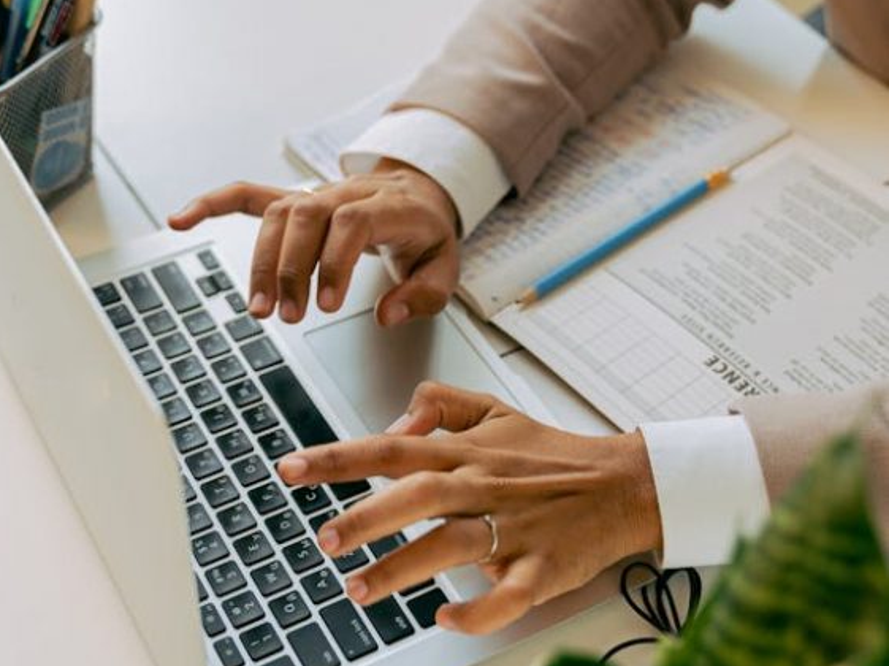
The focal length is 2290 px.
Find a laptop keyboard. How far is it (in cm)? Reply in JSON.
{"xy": [243, 489], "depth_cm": 98.7}
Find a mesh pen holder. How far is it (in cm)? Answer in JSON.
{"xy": [27, 113], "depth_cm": 108.8}
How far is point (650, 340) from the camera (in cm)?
105.8
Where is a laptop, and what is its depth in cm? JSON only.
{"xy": [213, 443], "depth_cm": 100.6}
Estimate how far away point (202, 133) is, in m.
1.195
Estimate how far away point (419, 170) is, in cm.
112.0
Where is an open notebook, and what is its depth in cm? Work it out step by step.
Location: (582, 175)
Endpoints: (320, 175), (788, 126)
Span in pixels = √((788 - 320)² + (175 - 126)²) = 471 px
Real span ≈ 23.8 cm
Depth = focal length · real span / span in pixels = 2290 · 23.8 / 471 = 115.7 cm
